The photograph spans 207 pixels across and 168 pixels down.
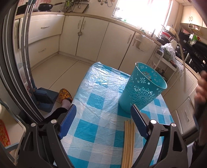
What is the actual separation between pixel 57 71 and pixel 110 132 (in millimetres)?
1010

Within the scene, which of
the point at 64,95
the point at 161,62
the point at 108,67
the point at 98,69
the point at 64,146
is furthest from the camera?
the point at 161,62

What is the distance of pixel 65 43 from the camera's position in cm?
110.6

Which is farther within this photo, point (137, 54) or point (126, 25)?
point (137, 54)

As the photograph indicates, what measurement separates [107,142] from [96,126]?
6.1cm

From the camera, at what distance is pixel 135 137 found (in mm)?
205

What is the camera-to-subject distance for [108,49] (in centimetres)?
106.9

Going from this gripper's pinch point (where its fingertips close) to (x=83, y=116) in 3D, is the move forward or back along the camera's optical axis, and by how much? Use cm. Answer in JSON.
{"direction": "forward", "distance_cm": 8.5}

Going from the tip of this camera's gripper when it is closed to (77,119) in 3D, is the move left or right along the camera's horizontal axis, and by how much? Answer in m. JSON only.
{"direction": "left", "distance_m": 0.073}

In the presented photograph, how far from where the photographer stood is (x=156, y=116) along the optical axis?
29.3 cm

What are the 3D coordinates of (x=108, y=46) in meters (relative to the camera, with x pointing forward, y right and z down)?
(1.036, 0.084, -0.535)

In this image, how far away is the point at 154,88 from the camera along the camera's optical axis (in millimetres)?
173

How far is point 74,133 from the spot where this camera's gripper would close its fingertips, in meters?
0.126

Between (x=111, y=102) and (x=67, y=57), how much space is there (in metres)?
1.247

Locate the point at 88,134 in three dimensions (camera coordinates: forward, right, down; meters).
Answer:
(0.180, -0.039, 0.137)

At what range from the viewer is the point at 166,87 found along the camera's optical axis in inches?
7.29

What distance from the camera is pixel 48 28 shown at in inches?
25.44

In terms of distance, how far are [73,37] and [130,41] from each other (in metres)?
0.839

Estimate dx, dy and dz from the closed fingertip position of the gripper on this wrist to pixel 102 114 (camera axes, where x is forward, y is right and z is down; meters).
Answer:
(0.112, -0.001, 0.063)

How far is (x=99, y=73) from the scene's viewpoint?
1.303ft

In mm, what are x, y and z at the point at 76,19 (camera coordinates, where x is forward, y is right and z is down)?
(825, -386, -944)

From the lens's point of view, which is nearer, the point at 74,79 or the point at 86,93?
the point at 86,93

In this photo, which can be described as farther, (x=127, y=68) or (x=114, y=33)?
(x=127, y=68)

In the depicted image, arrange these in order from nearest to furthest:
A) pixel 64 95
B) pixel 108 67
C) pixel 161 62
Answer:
1. pixel 108 67
2. pixel 64 95
3. pixel 161 62

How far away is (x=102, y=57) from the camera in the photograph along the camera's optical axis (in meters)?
1.177

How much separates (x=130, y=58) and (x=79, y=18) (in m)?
0.960

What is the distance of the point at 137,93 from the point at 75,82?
2.676ft
